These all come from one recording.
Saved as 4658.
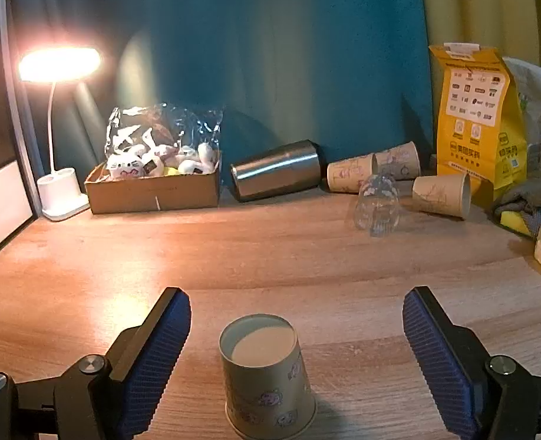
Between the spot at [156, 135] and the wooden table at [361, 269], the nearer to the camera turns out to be the wooden table at [361, 269].
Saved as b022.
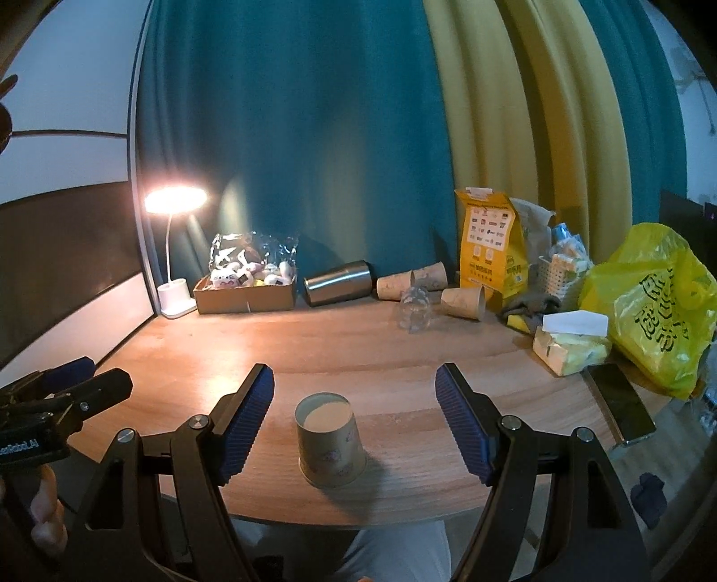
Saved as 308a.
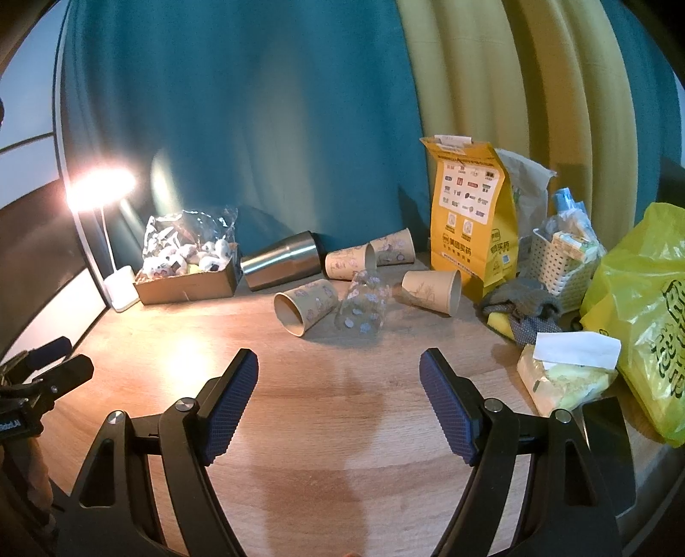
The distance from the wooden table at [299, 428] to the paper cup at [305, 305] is 17 cm.
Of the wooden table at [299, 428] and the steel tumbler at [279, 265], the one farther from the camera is the steel tumbler.
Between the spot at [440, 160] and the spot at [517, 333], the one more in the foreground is the spot at [517, 333].
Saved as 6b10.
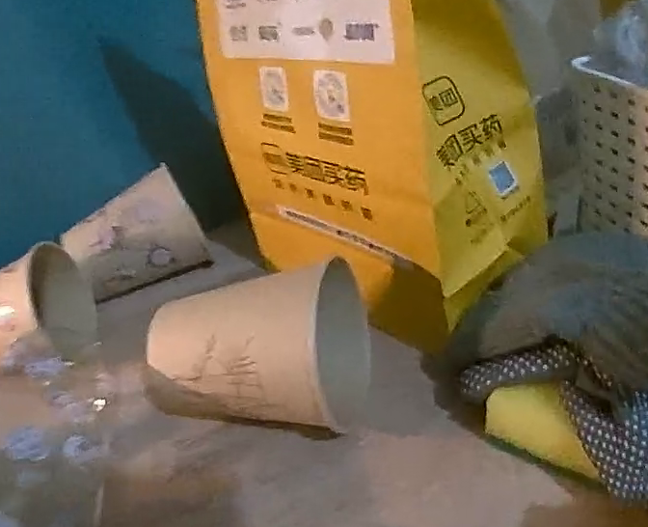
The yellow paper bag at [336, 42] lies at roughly 23 cm from the camera.
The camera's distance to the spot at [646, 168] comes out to 24 cm.
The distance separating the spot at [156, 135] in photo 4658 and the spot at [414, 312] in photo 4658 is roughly 63 cm.
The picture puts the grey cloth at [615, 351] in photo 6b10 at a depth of 18 cm.
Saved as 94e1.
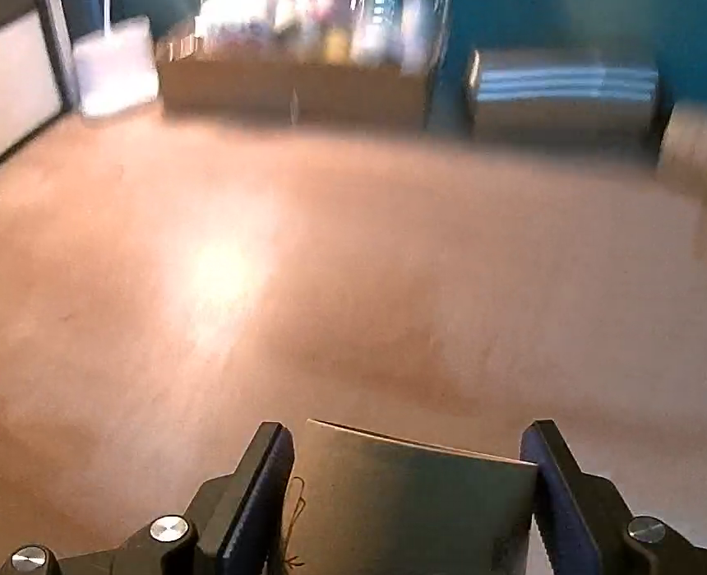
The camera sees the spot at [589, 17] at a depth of 38 cm.
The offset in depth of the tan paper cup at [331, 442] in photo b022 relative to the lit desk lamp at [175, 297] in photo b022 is -41 cm.
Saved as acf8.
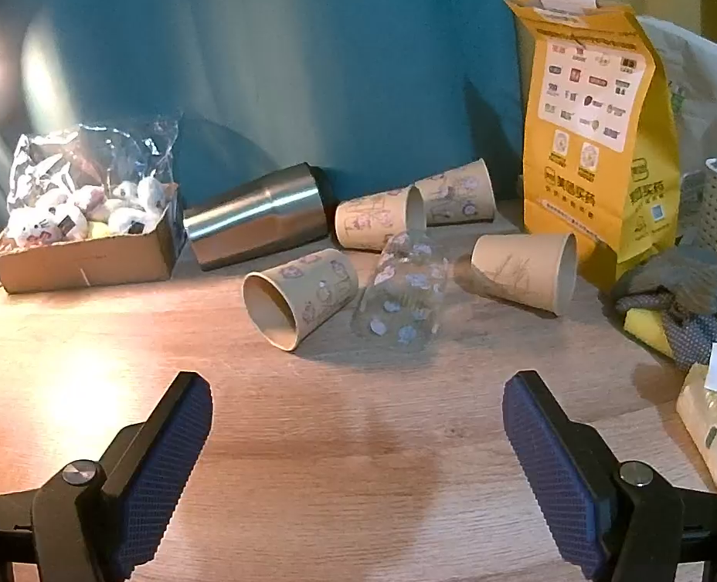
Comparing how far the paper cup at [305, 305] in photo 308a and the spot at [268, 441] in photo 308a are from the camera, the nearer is the spot at [268, 441] in photo 308a.
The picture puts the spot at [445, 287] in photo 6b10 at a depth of 25 cm.
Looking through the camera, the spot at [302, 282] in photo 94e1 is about 27 cm away.
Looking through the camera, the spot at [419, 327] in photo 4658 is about 10 cm away.
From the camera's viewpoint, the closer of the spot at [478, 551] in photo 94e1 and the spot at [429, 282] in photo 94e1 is the spot at [478, 551] in photo 94e1.
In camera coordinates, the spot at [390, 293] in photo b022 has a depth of 63 cm.
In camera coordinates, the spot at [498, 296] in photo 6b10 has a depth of 24 cm.
